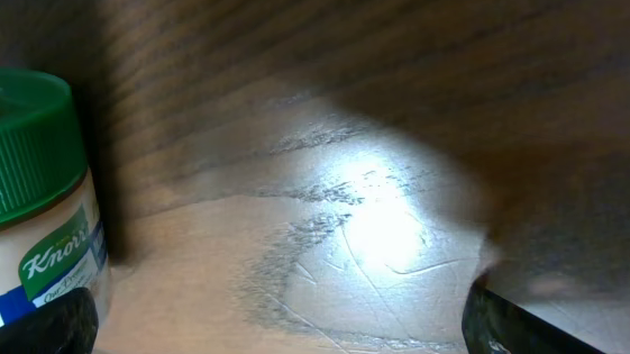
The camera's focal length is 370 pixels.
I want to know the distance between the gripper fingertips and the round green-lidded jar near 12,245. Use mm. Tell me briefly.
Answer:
66 mm away.
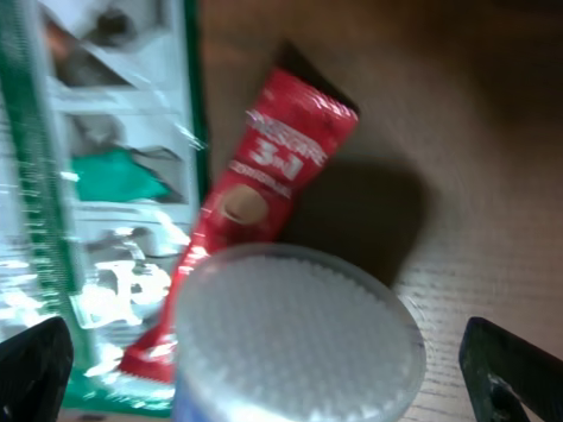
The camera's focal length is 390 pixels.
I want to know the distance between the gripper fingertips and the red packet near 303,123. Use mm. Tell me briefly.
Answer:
79 mm away.
